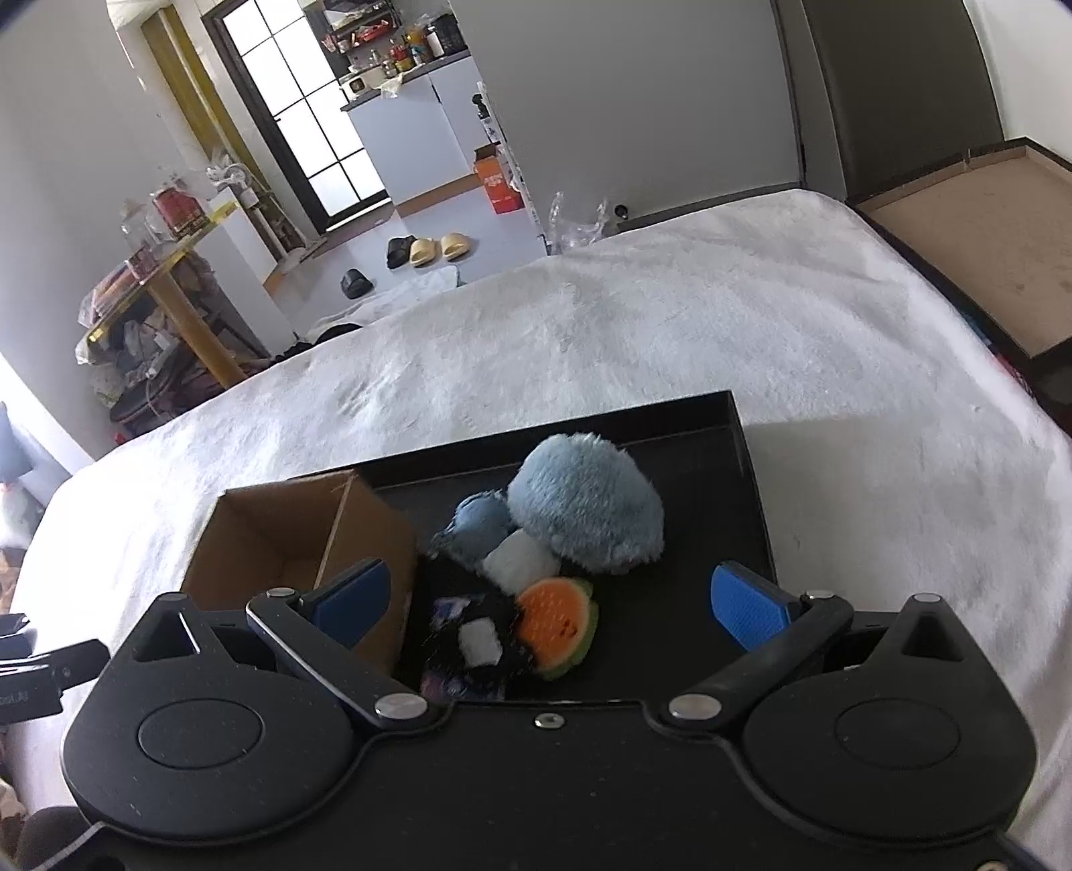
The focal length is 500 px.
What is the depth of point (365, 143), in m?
2.008
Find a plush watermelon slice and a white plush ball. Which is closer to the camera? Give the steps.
Plush watermelon slice: pixel (560, 620), depth ≈ 24.2 cm
White plush ball: pixel (520, 560), depth ≈ 27.9 cm
Compare the depths: 24.2 < 27.9
Closer to the camera: plush watermelon slice
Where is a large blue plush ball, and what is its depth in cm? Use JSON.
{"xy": [587, 513], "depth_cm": 24.5}
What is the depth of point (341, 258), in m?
2.252
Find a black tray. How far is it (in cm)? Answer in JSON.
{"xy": [751, 483], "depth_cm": 26.7}
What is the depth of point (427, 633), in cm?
28.8
